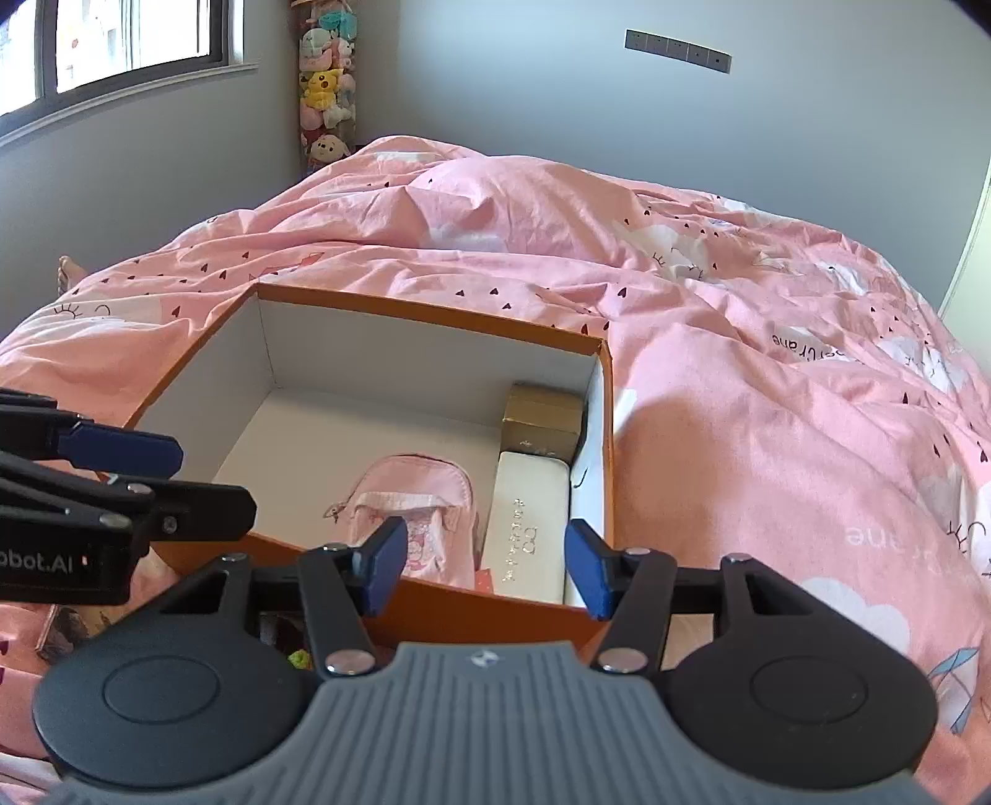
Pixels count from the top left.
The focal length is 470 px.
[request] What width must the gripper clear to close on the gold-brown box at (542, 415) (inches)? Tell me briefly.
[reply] For the gold-brown box at (542, 415), the width is 2.4 inches.
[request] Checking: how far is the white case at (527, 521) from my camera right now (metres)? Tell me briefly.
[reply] The white case at (527, 521) lies at roughly 0.322 metres from the camera.
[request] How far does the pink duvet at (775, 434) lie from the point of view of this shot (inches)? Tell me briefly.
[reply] From the viewpoint of this photo, the pink duvet at (775, 434) is 12.2 inches away.
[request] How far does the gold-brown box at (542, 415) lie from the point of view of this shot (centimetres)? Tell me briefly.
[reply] The z-distance from the camera to the gold-brown box at (542, 415) is 35.5 centimetres.
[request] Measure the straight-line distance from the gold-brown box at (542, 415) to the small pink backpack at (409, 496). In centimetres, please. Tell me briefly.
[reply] The gold-brown box at (542, 415) and the small pink backpack at (409, 496) are 12.6 centimetres apart.
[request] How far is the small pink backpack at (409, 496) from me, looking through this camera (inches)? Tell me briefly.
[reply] In this image, the depth of the small pink backpack at (409, 496) is roughly 11.1 inches.
